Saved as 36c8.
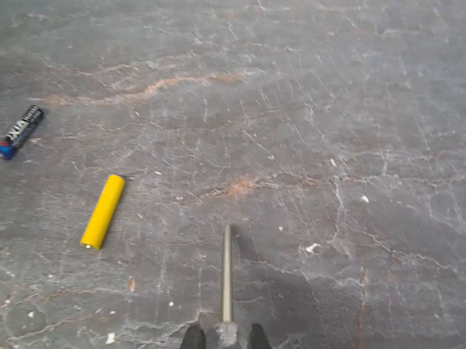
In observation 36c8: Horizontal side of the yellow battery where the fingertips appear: right
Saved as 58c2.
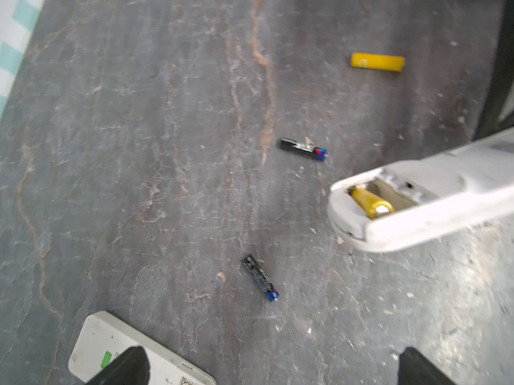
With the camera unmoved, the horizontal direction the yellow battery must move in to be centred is left.
